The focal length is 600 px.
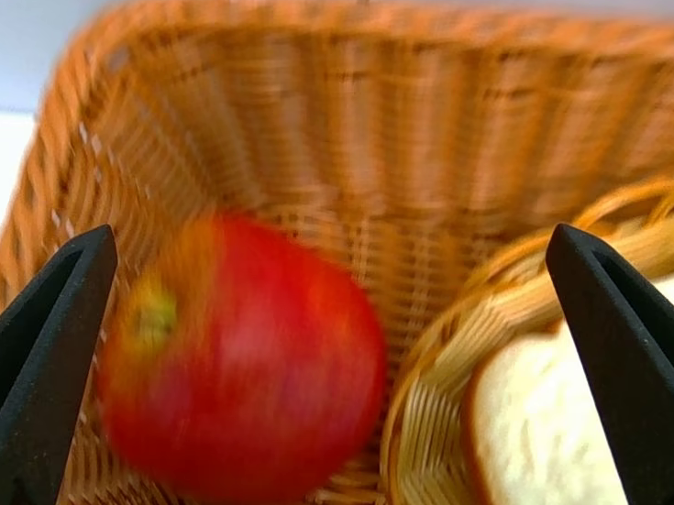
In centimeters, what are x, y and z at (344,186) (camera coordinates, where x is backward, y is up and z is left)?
(-23.8, 2.6, -0.2)

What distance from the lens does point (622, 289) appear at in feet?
0.368

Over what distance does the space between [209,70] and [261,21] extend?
1.00 inches

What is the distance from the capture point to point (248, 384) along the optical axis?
138 millimetres

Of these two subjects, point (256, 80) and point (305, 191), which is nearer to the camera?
point (256, 80)

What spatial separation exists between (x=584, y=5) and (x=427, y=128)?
0.183ft

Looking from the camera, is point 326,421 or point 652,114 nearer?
point 326,421

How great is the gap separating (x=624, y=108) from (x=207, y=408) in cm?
15.0

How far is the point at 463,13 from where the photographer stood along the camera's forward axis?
176mm

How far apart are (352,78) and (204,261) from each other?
8.0cm

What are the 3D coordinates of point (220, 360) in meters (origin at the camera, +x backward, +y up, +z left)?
(-0.136, -0.025, 0.027)

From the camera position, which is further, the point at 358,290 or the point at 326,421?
the point at 358,290

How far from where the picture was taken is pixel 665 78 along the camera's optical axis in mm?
179

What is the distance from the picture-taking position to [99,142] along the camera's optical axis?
0.174 meters

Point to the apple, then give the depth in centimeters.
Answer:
[241,362], 13.8 centimeters

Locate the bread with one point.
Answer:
(603, 450)

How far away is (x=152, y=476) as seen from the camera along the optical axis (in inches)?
5.71

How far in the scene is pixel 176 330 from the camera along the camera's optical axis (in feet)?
0.456

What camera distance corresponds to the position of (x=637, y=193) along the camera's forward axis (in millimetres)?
191
